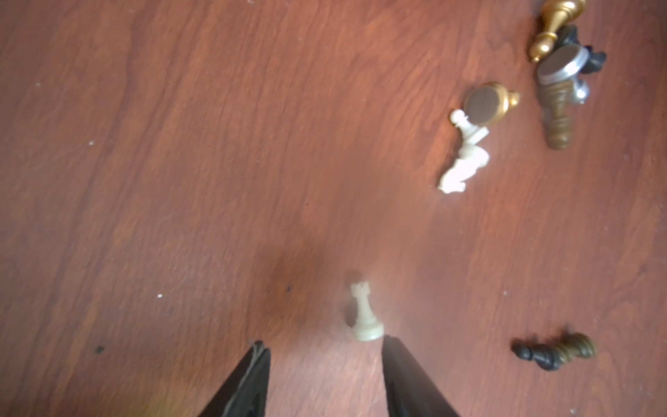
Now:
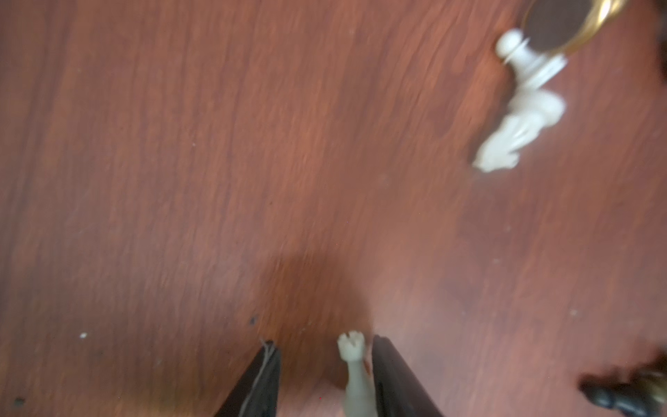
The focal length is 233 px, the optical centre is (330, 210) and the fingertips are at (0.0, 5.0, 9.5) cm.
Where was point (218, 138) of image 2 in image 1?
[274, 158]
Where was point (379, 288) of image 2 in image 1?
[378, 269]
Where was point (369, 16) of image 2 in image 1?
[375, 91]
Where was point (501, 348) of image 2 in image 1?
[459, 316]
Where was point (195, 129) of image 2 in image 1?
[259, 151]
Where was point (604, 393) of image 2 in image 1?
[527, 350]
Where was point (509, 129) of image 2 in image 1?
[459, 167]
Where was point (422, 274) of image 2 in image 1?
[406, 260]
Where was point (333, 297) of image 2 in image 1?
[346, 274]
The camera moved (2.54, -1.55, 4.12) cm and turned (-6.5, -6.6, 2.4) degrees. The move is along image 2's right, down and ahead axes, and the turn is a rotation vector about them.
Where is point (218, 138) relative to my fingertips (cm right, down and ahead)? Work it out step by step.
Same point in image 1: (274, 158)
Lens distortion: small
Corrected for the turn = (274, 158) rotated by (6.5, 6.6, -2.4) degrees = (298, 133)
Parallax in x = 298 - 218 = 80 px
Pixels from centre = 298 - 330 = -32 px
Depth = (focal length * move right - pixels from centre * move ahead) / parallax = (233 * 2.54 - (-32) * 4.12) / 80 = (591.82 - (-131.84)) / 80 = 723.66 / 80 = 9.0 cm
Right of the camera: about -4.3 cm
Down from the camera: about -2.6 cm
Offset = (right, down, depth) - fingertips = (-4.3, -2.6, 9.0) - (0.0, 5.0, 9.5) = (-4.3, -7.6, -0.5) cm
Would closing now pinch that exact spot? no
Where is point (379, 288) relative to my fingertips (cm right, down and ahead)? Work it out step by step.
Same point in image 1: (378, 269)
Lens distortion: small
Corrected for the turn = (378, 269) rotated by (6.5, 6.6, -2.4) degrees = (407, 240)
Parallax in y = 240 - 288 = -48 px
Pixels from centre = 240 - 210 = 30 px
Depth = (focal length * move down - pixels from centre * move ahead) / parallax = (233 * (-1.55) - 30 * 4.12) / (-48) = (-361.15 - 123.6) / (-48) = -484.75 / (-48) = 10.1 cm
Right of the camera: about 2.1 cm
Down from the camera: about 3.2 cm
Offset = (right, down, depth) - fingertips = (2.1, 3.2, 10.1) - (0.0, 5.0, 9.5) = (2.1, -1.8, 0.6) cm
Would closing now pinch that exact spot? maybe
